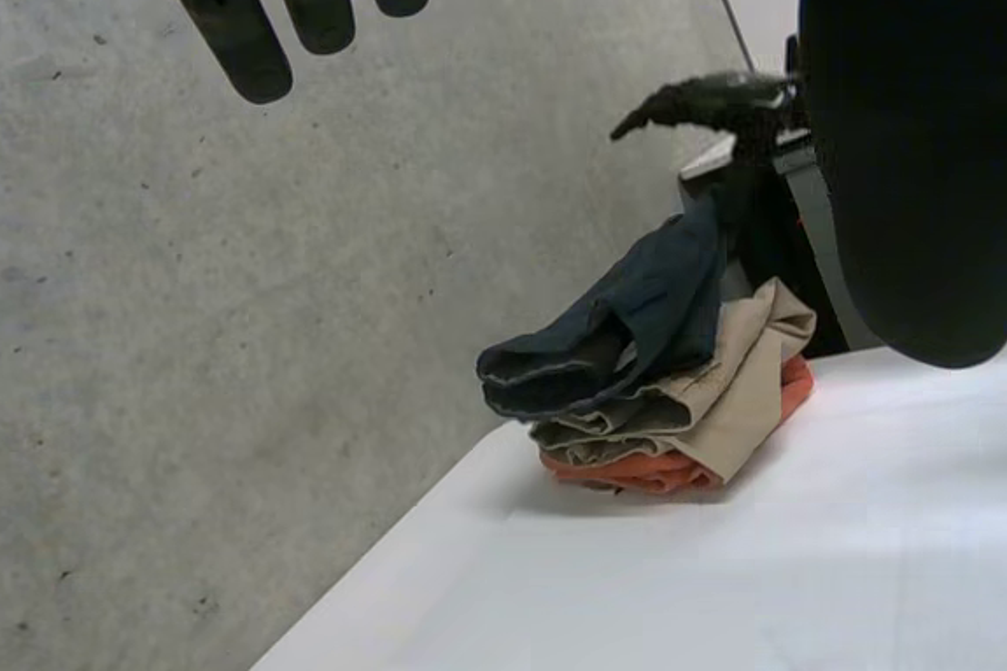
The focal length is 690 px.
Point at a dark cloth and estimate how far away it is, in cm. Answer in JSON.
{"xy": [657, 302], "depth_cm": 56.3}
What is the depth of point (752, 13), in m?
2.312
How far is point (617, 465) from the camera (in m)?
0.606
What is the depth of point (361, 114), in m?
0.924
